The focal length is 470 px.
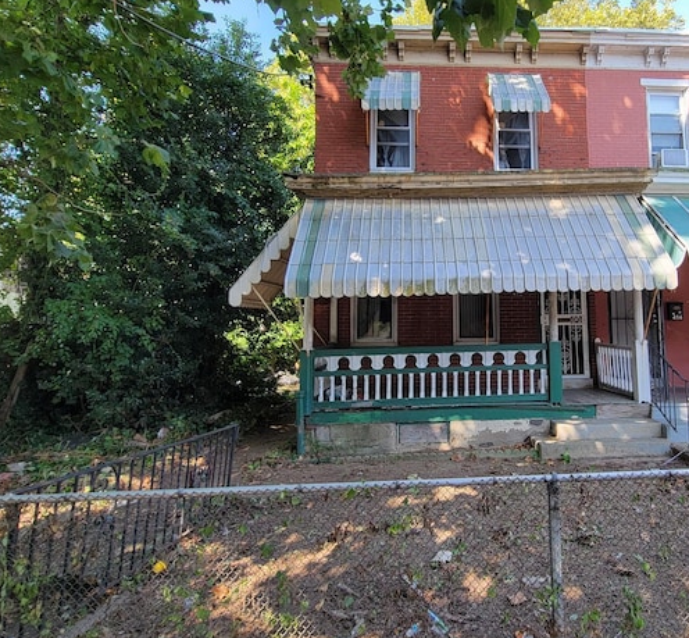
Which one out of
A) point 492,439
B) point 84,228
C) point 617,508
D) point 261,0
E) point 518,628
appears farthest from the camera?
point 84,228

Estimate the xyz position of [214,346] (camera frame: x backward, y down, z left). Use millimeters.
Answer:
(-11425, 656, 3161)

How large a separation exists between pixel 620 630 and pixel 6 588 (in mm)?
3966

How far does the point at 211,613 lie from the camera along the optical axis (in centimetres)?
363

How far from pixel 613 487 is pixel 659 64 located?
9.66 m

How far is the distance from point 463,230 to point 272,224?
17.4ft

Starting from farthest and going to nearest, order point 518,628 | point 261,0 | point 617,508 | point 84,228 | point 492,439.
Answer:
point 84,228 → point 492,439 → point 617,508 → point 518,628 → point 261,0

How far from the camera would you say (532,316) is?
387 inches

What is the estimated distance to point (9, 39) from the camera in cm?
406

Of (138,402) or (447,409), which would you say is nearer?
(447,409)

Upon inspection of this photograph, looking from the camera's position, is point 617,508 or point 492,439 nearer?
point 617,508

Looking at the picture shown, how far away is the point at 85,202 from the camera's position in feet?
31.8

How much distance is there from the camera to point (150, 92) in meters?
5.55

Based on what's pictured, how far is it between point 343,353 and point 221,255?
13.6 ft

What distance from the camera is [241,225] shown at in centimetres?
1079

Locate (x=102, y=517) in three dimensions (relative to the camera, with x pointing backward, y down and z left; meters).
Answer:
(-3.82, 1.58, 1.93)

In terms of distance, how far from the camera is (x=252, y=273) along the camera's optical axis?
770 cm

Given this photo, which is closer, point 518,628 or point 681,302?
point 518,628

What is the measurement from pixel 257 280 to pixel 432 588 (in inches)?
208

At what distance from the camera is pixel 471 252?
751 cm

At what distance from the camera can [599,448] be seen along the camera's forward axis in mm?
7288

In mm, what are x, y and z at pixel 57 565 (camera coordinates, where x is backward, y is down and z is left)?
(-4430, 2253, 2640)

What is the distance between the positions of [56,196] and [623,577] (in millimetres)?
6226
